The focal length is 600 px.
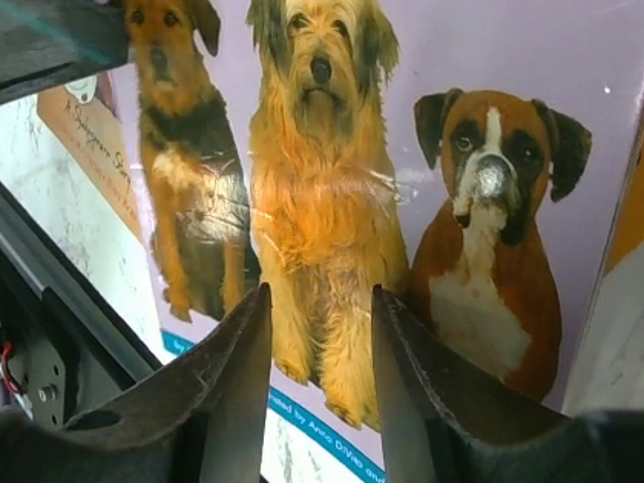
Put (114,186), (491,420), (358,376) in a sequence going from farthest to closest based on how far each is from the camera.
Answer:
(114,186) > (358,376) > (491,420)

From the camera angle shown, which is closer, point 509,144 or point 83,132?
point 509,144

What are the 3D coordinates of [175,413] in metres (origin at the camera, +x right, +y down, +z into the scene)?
(-0.019, 0.022, 0.078)

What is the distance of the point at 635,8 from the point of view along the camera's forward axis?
8.7 centimetres

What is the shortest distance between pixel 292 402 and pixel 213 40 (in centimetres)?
11.4

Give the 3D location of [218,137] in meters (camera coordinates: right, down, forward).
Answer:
(-0.030, -0.030, 0.174)

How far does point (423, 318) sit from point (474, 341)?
1.3 centimetres

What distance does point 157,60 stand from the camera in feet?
0.592

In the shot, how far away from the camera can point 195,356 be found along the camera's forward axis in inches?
3.99

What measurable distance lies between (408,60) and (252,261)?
86 millimetres

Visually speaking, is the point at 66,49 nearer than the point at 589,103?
No

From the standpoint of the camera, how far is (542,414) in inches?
2.97

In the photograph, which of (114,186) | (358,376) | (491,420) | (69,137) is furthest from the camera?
(69,137)

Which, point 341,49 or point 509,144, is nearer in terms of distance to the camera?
point 509,144

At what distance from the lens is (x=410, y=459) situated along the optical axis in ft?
0.294

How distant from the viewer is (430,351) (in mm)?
102

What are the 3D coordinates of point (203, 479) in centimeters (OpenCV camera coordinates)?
(-1.3, 2.7, 6.9)

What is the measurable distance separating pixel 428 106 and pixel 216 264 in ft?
0.334

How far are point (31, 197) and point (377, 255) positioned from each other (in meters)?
0.272

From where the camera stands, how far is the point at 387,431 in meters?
0.122

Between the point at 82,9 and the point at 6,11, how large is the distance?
1.7 cm

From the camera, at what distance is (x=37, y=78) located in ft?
0.481

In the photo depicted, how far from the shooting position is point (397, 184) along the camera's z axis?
0.130 meters
